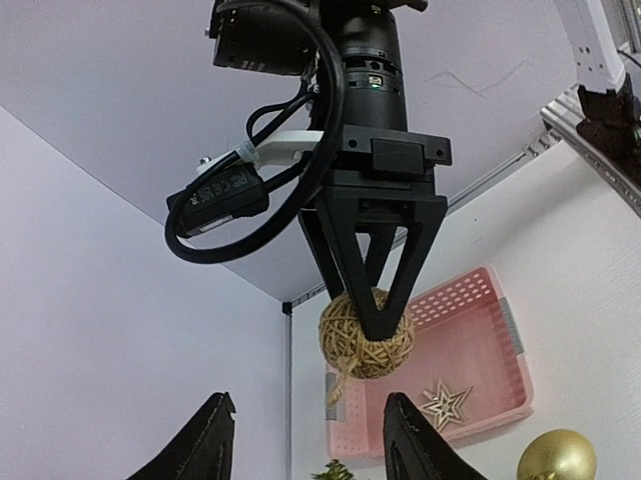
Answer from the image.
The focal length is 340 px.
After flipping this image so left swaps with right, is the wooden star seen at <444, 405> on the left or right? left
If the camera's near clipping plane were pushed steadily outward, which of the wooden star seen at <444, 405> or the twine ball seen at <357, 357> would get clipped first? the twine ball
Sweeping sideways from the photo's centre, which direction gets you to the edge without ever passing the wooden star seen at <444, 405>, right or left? left
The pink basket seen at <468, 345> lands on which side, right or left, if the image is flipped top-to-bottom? right
